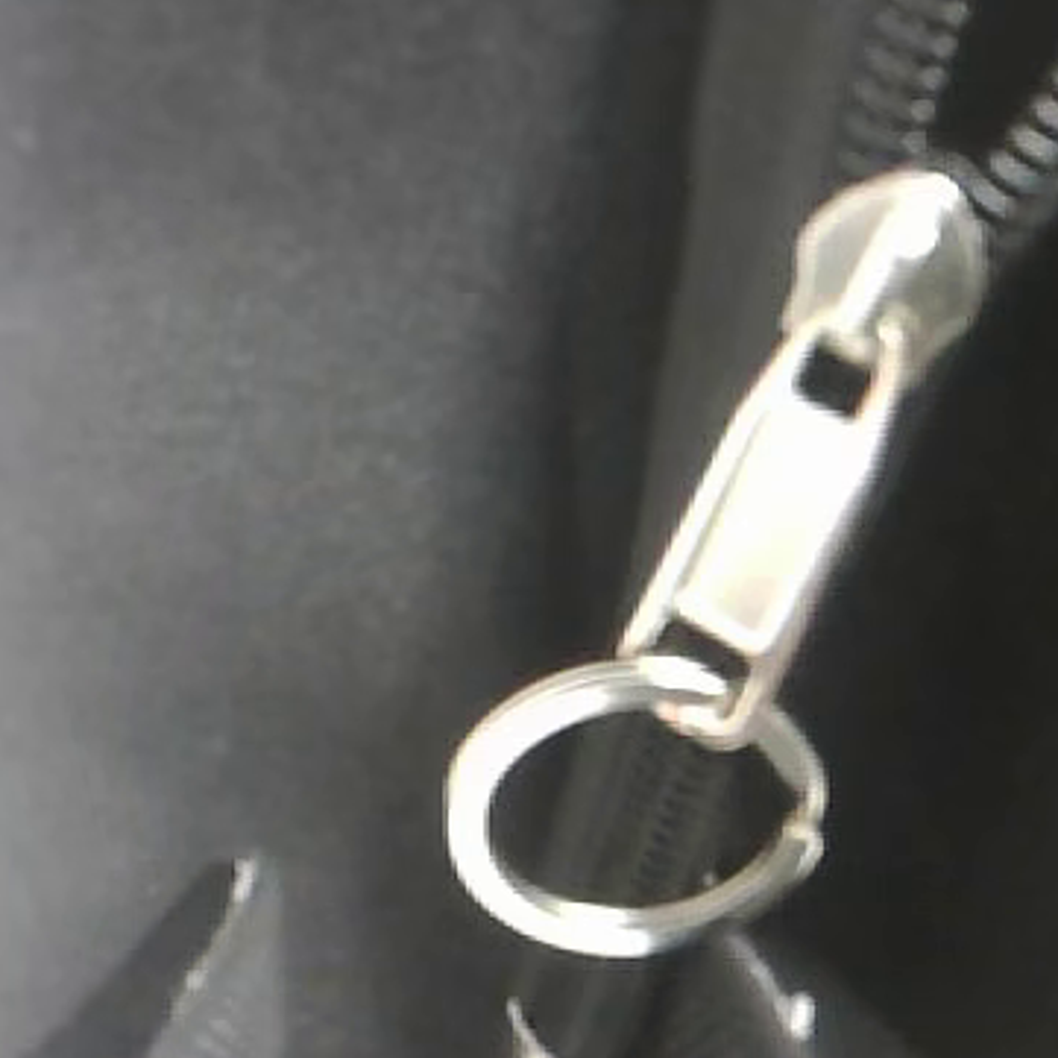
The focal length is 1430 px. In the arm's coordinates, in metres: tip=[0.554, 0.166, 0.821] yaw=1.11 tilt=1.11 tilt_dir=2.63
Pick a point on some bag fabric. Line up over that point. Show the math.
Bag fabric: at (183, 446)
Spot straight below the gripper: (478, 968)
Offset right in the picture: about -0.027 m
Offset up in the picture: about 0.028 m
Picture right, in the arm's axes = (cos(yaw), sin(yaw)) = (cos(1.11), sin(1.11)) = (0.445, 0.896)
Picture up, in the arm's axes = (-sin(yaw), cos(yaw)) = (-0.896, 0.445)
Move = offset right * picture right + offset up * picture up = -0.027 * (0.445, 0.896) + 0.028 * (-0.896, 0.445) = (-0.037, -0.012) m
Target = tip + move = (0.554, 0.166) + (-0.037, -0.012) = (0.517, 0.154) m
Length of the move = sqrt((-0.037)^2 + (-0.012)^2) = 0.039 m
Lined up already (within 0.02 m)? 0.039 >= 0.02, so no
